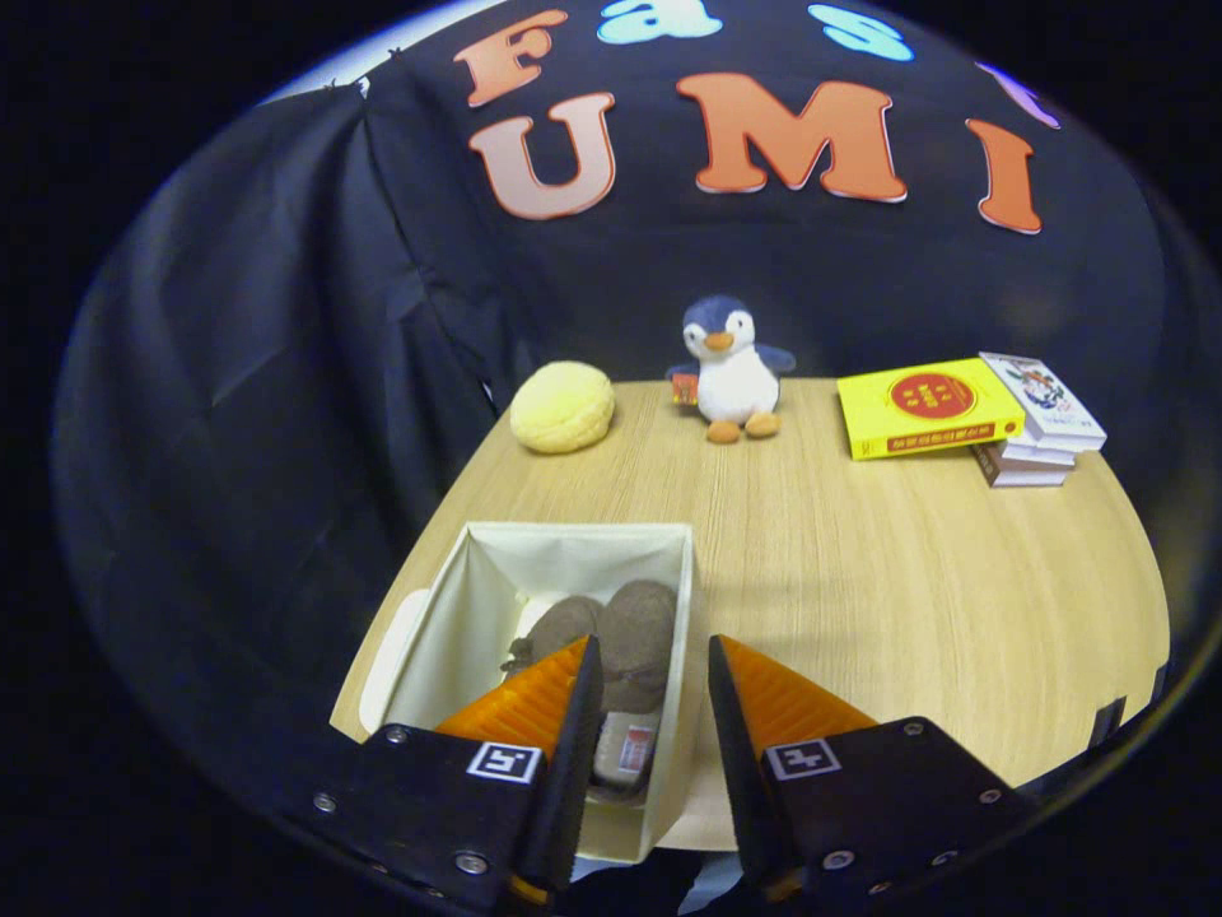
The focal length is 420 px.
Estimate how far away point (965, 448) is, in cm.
49.7
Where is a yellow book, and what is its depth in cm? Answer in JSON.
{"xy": [931, 405], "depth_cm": 48.5}
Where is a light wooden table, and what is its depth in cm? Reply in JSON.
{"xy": [906, 573], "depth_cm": 38.3}
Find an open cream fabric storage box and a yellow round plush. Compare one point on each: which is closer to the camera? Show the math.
Open cream fabric storage box: at (461, 613), depth ≈ 29.4 cm
Yellow round plush: at (563, 405), depth ≈ 57.0 cm
Depths: 29.4 < 57.0
Closer: open cream fabric storage box
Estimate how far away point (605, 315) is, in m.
0.810
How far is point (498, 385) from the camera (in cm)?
99.5
